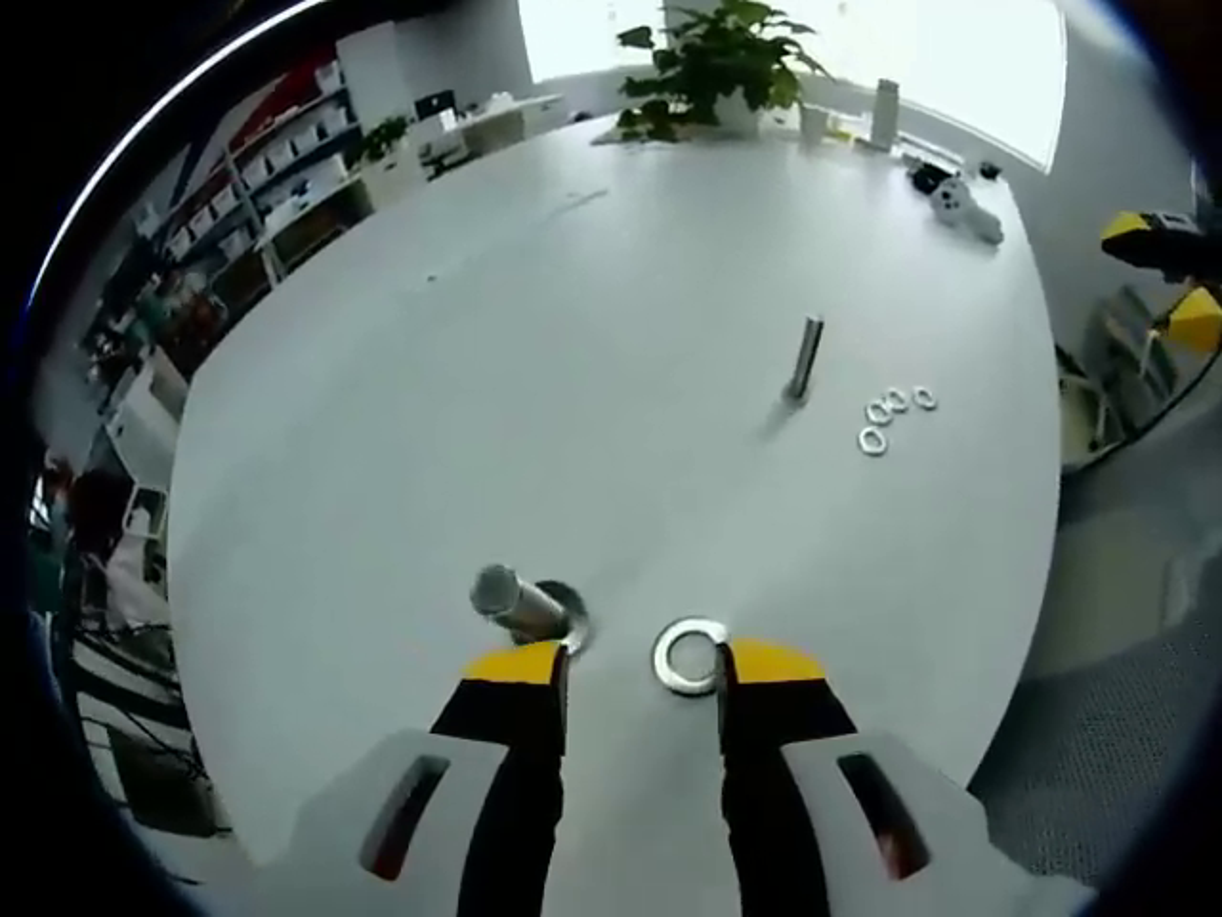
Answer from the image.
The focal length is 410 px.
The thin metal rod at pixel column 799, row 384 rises 5.8 centimetres from the tabletop.
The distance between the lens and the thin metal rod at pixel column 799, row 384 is 21.9 centimetres.
